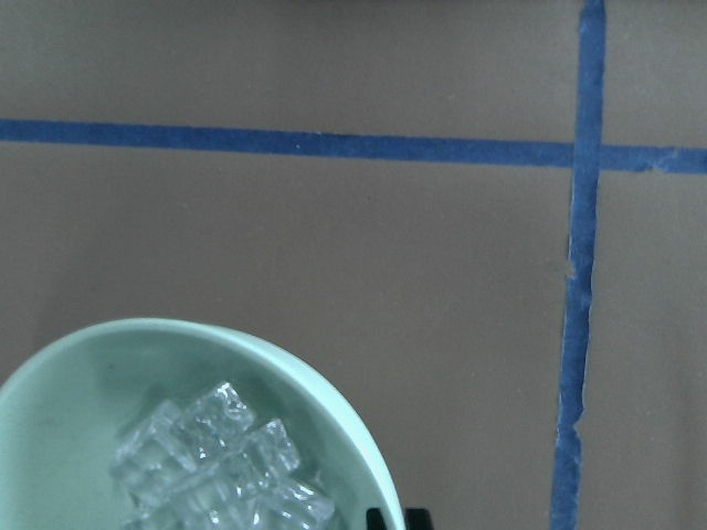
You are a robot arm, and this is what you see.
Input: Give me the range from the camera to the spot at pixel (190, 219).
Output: 21.6 centimetres
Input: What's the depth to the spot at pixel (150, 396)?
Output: 19.2 centimetres
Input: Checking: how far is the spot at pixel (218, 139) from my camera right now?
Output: 21.6 centimetres
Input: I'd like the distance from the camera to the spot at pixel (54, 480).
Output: 19.0 centimetres
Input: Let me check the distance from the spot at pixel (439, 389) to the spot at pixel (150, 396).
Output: 11.0 centimetres
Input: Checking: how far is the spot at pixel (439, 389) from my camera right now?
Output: 20.1 centimetres
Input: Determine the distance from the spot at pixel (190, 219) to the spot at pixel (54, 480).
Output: 11.2 centimetres
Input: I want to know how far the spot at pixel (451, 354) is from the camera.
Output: 20.1 centimetres
